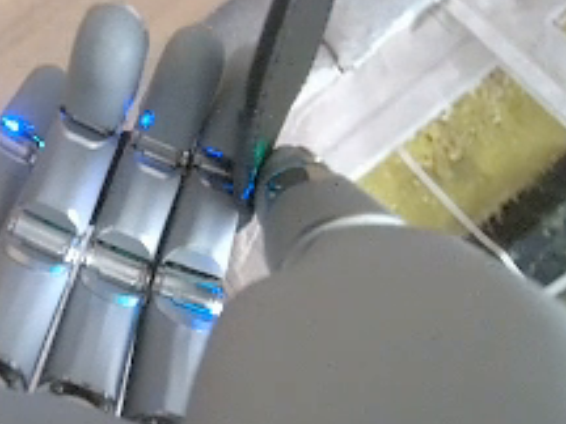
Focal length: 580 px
* **farther of the surface at (391, 53) and the surface at (169, 95):** the surface at (391, 53)
* **lens-to-surface at (347, 19) distance:** 467 millimetres
* **the surface at (454, 137) depth estimate:** 456 millimetres
* **depth at the surface at (179, 202):** 119 millimetres
* **the surface at (53, 231) camera range:** 104 millimetres
* **Distance (the surface at (347, 19), the surface at (53, 231)):** 394 millimetres
* **lens-to-surface at (520, 163) distance:** 449 millimetres
